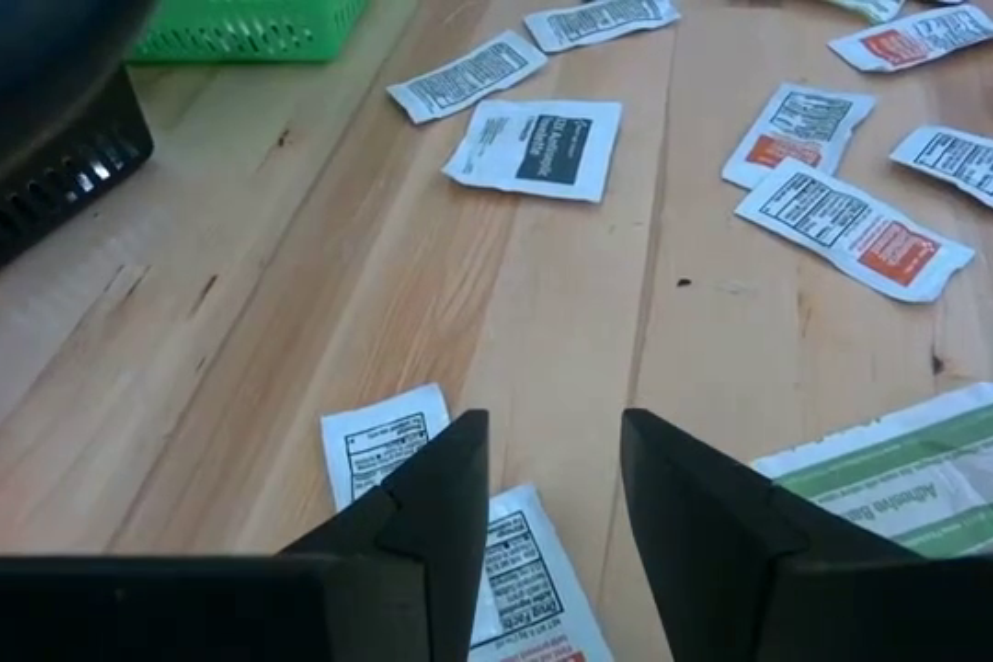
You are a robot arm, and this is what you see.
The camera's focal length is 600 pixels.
The white packet located at (804, 205): how long?
1) 23 millimeters
2) 37 millimeters
3) 60 millimeters
=> 3
Depth to the orange label located at (898, 254), please.
1) 174 millimeters
2) 83 millimeters
=> 1
Wider than 30 millimeters? I mean the orange label located at (898, 254).
1) No
2) Yes
=> 1
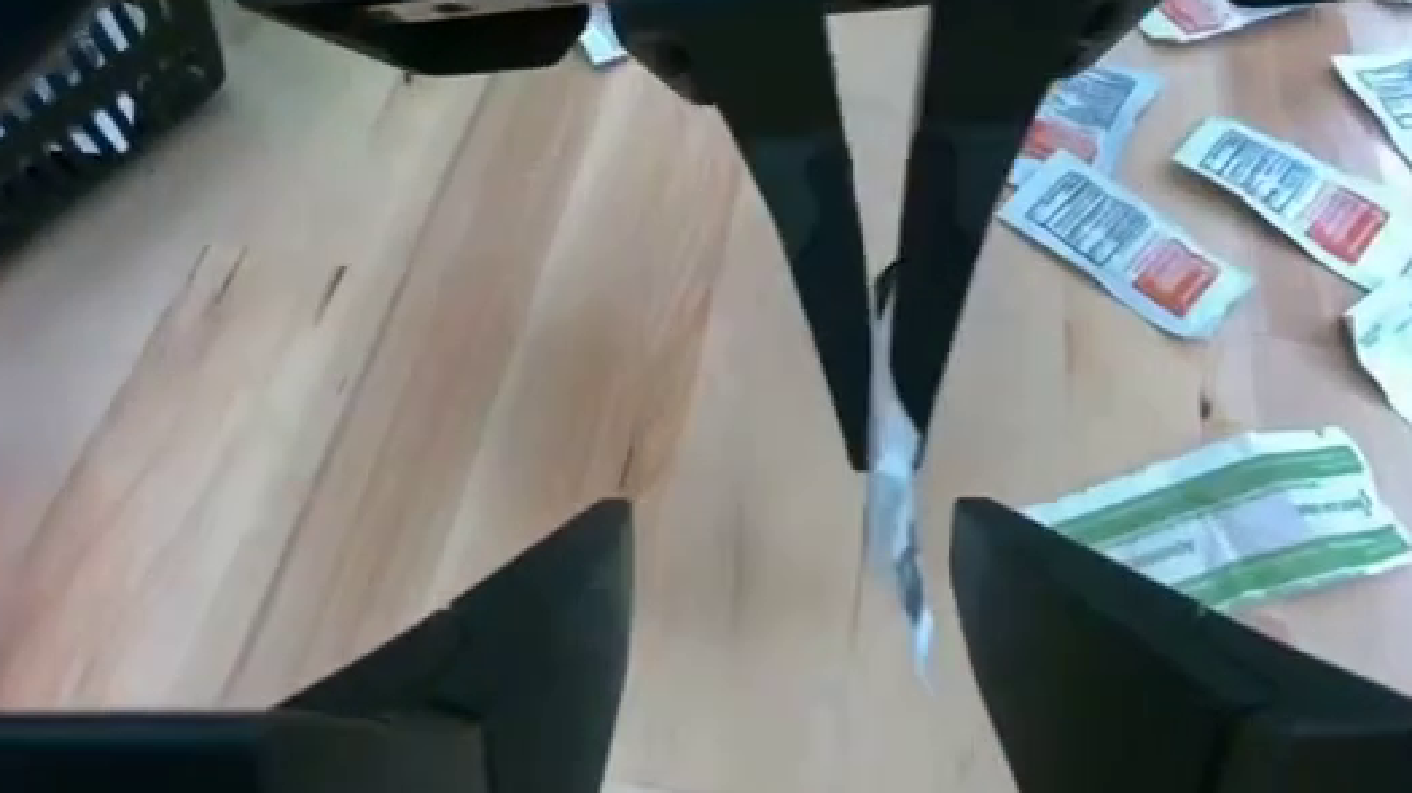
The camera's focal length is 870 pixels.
Depth to the orange label located at (1348, 219), please.
1) 160 millimeters
2) 343 millimeters
3) 502 millimeters
4) 234 millimeters
=> 4
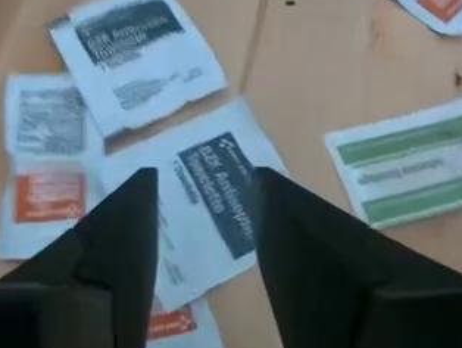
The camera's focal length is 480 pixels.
Depth to the orange label located at (50, 192), please.
1) 151 millimeters
2) 91 millimeters
=> 1
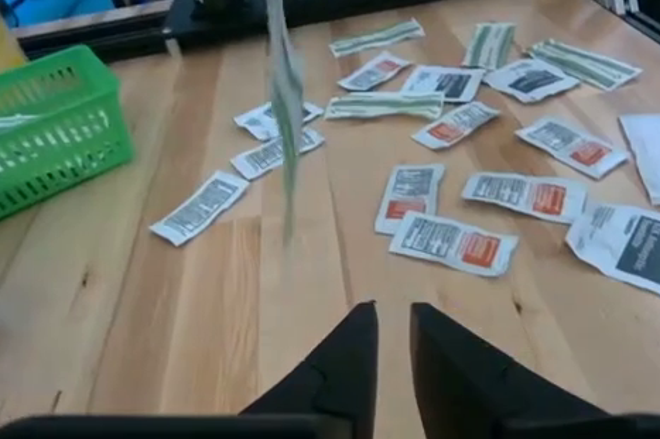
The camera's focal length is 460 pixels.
Depth to the white packet located at (437, 240), please.
1) 364 millimeters
2) 164 millimeters
3) 244 millimeters
=> 3
